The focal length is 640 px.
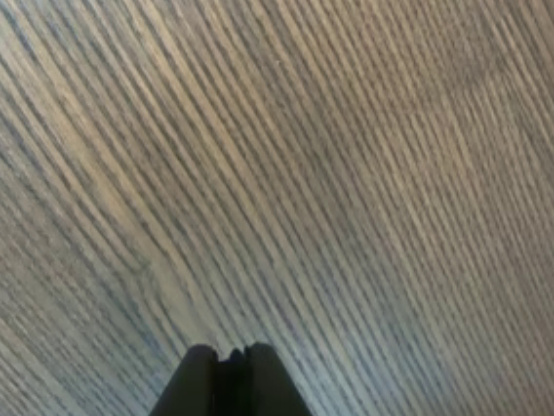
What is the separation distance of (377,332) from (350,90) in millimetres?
63

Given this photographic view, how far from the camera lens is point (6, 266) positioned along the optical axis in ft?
0.447

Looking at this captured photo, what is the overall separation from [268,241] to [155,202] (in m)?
0.028

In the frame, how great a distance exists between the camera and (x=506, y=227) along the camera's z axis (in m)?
0.164

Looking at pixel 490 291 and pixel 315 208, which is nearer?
pixel 315 208

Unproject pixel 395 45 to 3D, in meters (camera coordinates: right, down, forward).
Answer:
(0.026, -0.036, 0.141)

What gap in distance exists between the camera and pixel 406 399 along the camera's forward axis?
174mm

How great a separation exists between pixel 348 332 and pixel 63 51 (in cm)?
9.6

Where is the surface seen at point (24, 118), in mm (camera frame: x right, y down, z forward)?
(-52, -19, 127)

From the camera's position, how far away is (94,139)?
13.2 centimetres

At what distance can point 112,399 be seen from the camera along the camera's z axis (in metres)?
0.153

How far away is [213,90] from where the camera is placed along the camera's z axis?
5.31 inches

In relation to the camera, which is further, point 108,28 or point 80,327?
point 80,327

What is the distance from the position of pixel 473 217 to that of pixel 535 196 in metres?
0.017

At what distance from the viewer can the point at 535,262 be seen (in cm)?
17.0

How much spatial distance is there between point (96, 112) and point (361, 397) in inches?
3.92

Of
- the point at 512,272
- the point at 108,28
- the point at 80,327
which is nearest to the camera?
the point at 108,28

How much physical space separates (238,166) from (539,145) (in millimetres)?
75

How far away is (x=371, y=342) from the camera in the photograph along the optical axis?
16.6 centimetres

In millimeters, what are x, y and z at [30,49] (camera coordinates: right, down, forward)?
(-50, -32, 123)

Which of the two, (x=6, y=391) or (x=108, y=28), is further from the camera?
(x=6, y=391)

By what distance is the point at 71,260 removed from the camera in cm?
13.9

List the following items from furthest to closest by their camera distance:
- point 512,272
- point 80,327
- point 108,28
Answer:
point 512,272, point 80,327, point 108,28
